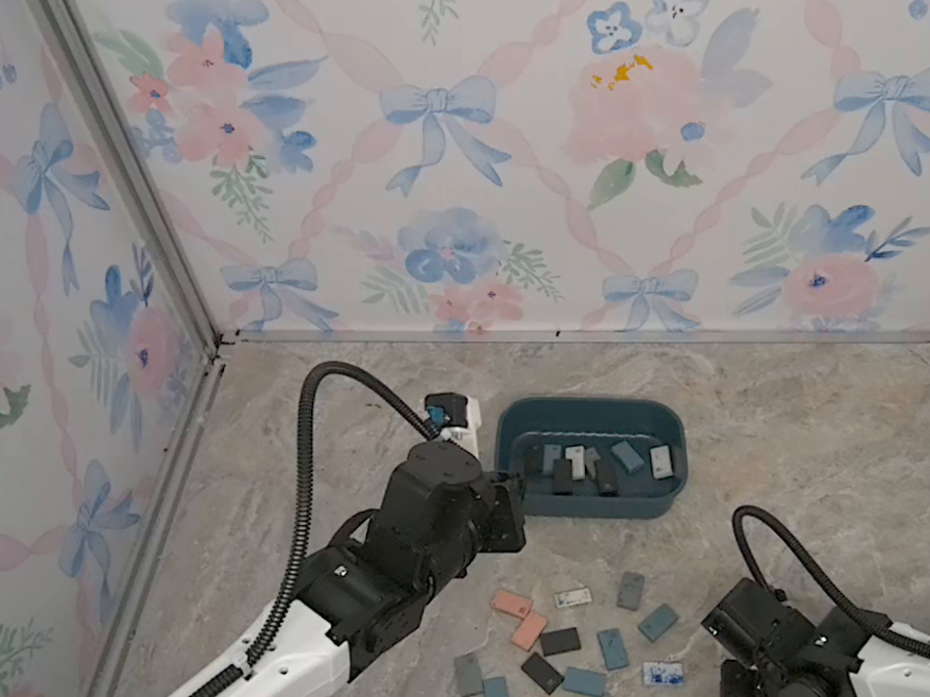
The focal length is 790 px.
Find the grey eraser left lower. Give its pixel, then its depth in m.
(468, 673), 0.898 m
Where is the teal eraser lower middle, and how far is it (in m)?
(592, 683), 0.891 m
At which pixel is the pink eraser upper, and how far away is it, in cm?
(520, 605), 94.5 cm
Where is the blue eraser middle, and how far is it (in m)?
(612, 646), 0.915 m
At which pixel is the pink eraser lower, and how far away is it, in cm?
(529, 630), 92.5 cm
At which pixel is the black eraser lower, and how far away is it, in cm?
(544, 674), 89.3 cm
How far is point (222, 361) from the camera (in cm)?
122.5
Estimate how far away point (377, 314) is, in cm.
122.3
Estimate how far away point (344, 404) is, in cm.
114.9
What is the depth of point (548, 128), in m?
1.000
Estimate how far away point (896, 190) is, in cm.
105.8
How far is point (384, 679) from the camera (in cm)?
89.0
